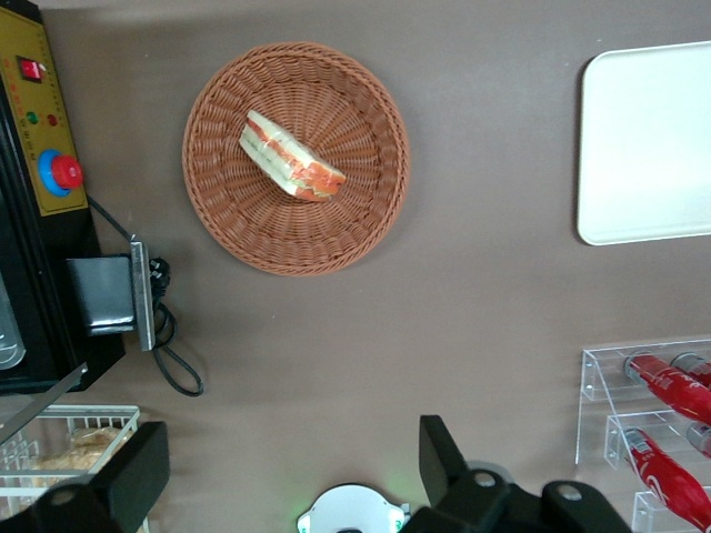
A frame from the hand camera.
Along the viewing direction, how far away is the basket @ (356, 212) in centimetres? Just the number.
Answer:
60.7
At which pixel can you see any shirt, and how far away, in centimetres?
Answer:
not in view
